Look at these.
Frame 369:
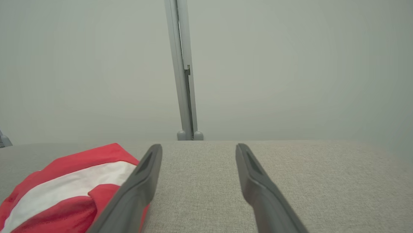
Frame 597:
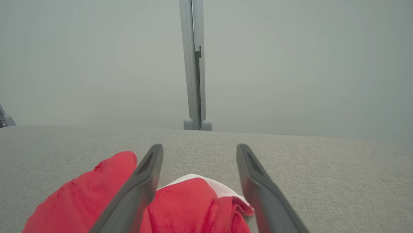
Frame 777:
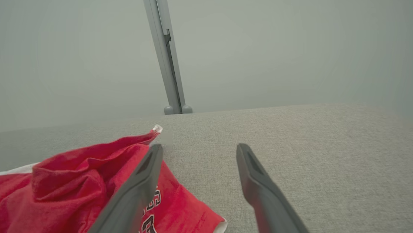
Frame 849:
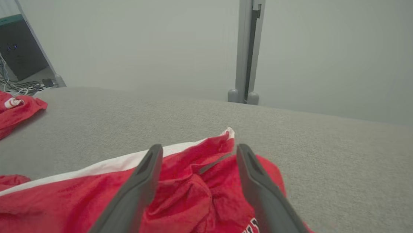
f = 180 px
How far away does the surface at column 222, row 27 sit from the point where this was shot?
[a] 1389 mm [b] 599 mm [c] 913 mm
[b]
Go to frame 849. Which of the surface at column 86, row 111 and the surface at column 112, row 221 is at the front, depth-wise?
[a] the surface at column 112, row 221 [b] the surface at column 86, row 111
[a]
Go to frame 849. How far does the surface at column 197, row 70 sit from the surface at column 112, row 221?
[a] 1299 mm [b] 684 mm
[b]
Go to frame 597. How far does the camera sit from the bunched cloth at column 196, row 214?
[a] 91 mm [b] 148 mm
[b]
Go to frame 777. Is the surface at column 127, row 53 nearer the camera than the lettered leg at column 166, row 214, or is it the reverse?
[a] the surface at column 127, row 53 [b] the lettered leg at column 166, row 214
[b]
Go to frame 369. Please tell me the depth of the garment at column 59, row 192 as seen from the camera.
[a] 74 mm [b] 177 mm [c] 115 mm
[b]
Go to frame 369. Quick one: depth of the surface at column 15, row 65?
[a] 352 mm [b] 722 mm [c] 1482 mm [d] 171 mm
[b]
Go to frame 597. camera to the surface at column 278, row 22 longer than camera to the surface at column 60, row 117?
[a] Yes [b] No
[b]
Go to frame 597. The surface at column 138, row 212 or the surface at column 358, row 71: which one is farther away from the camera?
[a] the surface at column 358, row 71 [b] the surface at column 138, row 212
[a]
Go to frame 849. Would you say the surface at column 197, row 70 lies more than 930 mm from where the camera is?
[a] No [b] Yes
[a]
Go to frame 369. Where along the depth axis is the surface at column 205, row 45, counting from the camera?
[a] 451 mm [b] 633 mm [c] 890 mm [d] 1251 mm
[b]
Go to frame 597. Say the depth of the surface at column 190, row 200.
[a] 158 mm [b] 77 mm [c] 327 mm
[a]
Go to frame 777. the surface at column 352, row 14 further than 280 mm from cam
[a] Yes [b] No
[a]
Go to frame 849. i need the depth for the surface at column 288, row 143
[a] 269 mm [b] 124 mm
[a]
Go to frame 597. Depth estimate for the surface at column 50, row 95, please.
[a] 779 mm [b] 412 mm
[a]
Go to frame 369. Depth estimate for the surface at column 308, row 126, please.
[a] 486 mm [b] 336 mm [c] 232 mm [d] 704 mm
[d]
